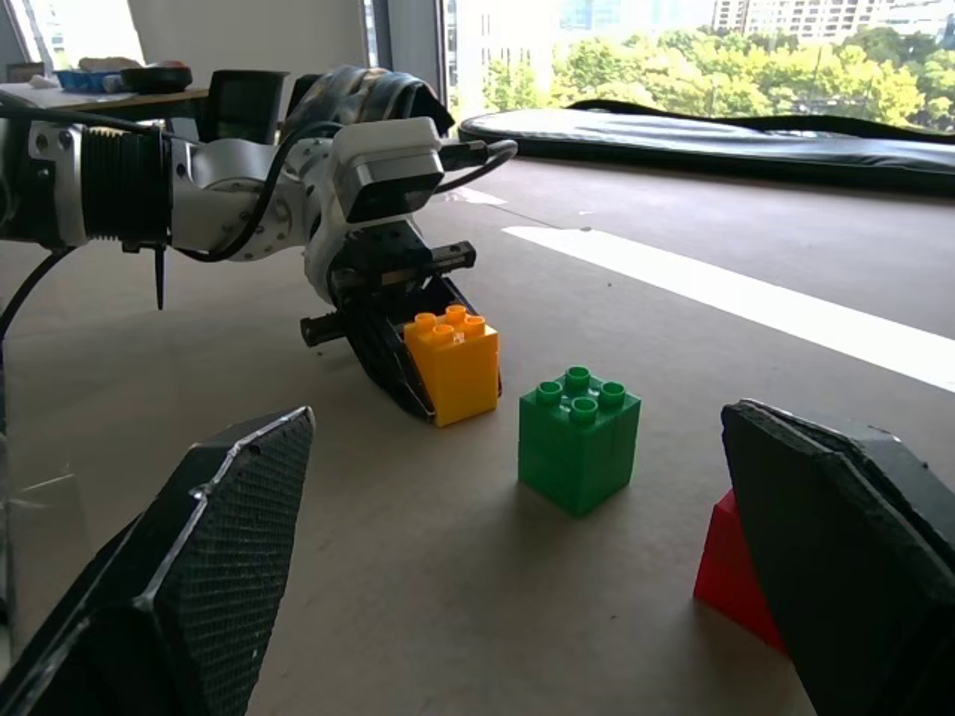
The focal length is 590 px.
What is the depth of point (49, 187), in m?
0.27
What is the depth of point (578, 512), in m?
0.21
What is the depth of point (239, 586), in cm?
7.2
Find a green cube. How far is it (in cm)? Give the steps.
Location: (578, 418)
Endpoints: (567, 511), (584, 369)
Size in pixels = √((584 − 567)² + (511 − 369)²) = 143 px
Actual size ≈ 5.1 cm
Depth = focal length × actual size / size in pixels = 590 × 5.1 / 143 = 21.0 cm
